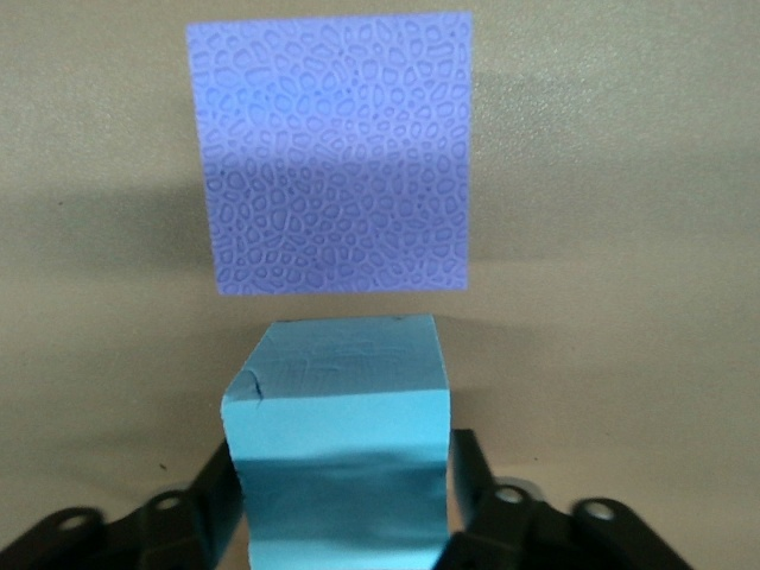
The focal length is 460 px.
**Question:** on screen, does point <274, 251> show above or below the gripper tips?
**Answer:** Above.

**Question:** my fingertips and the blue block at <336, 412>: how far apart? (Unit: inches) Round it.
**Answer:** Roughly 2 in.

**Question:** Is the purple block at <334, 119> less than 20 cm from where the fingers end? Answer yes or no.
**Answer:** Yes.

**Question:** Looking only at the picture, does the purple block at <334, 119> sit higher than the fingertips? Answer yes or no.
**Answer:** Yes.

